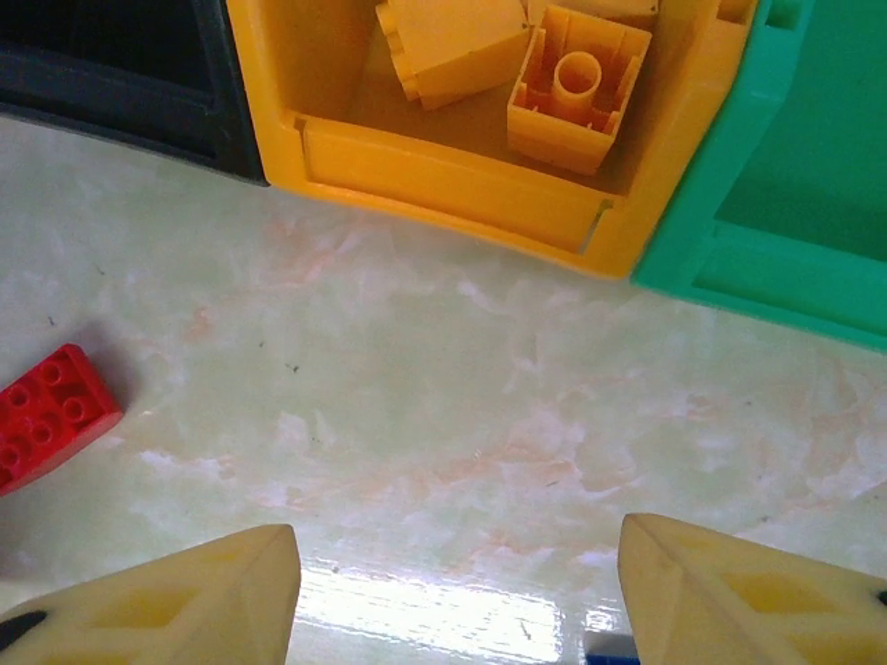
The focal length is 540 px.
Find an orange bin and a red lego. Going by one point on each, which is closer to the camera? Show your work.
Orange bin: at (340, 135), depth ~ 15.8 cm
Red lego: at (60, 408), depth ~ 20.1 cm
Comparison: 15.8 < 20.1
Answer: orange bin
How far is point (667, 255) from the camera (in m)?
0.15
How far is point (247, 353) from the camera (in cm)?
21.2
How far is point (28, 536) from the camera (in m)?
0.22
